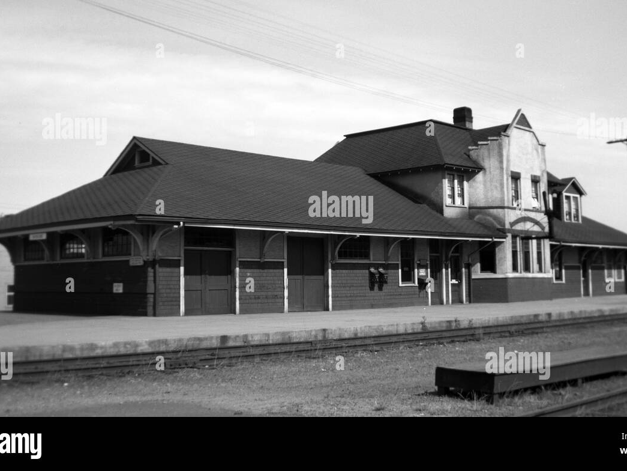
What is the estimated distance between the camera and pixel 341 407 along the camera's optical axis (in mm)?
8719

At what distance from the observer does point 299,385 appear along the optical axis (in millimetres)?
10611

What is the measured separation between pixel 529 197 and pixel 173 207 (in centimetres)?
1954

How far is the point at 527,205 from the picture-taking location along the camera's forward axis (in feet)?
108

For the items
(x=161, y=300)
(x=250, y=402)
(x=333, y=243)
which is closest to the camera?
(x=250, y=402)

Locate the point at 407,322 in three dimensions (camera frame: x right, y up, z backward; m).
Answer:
(2.48, -2.30, -17.93)

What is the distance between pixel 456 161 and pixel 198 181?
1301cm

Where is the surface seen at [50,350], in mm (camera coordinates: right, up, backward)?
(-4287, -1876, -11268)

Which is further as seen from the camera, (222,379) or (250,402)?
(222,379)

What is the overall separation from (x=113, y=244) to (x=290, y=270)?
5955 mm

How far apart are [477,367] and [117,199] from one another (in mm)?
14970

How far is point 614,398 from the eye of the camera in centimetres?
884

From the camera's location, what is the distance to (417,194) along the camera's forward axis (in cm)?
3170

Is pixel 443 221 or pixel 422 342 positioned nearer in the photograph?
pixel 422 342

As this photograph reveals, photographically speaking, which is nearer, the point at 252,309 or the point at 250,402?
the point at 250,402

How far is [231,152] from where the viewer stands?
28.0m

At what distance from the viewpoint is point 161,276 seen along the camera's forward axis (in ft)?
65.8

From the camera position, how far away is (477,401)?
9129 millimetres

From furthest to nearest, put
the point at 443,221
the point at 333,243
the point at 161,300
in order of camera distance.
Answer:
the point at 443,221, the point at 333,243, the point at 161,300

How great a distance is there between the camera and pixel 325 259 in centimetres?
2477

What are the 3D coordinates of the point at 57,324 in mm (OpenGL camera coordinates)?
(-6444, -2228, -17368)

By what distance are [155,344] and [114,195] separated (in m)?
11.3
